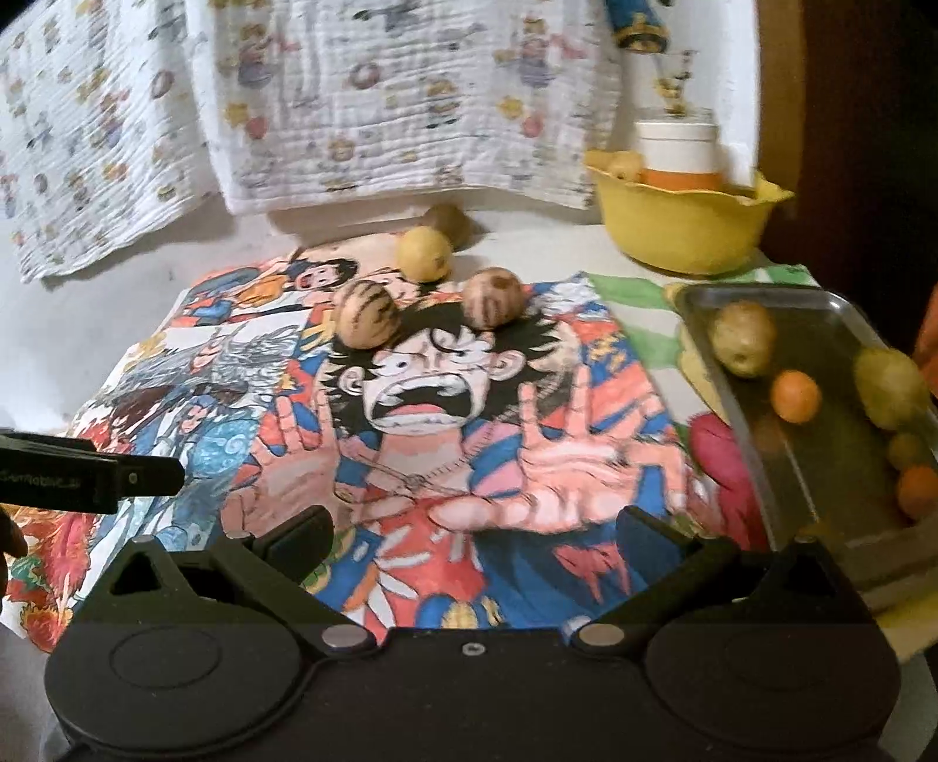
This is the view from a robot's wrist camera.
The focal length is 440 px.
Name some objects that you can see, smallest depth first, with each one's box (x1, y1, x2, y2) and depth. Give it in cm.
- black device: [46, 508, 900, 762]; 4.5 cm
- orange fruit: [770, 370, 822, 424]; 21.6 cm
- yellow fruit: [709, 301, 777, 378]; 24.2 cm
- yellow fruit: [678, 325, 729, 423]; 28.4 cm
- striped brown fruit: [336, 280, 400, 349]; 31.1 cm
- white container: [635, 111, 722, 190]; 31.3 cm
- striped brown fruit: [463, 267, 526, 331]; 31.9 cm
- yellow plastic bowl: [587, 151, 794, 275]; 32.4 cm
- yellow fruit: [606, 151, 643, 182]; 37.9 cm
- yellow fruit: [397, 226, 453, 283]; 39.0 cm
- brown round fruit: [419, 204, 473, 250]; 46.1 cm

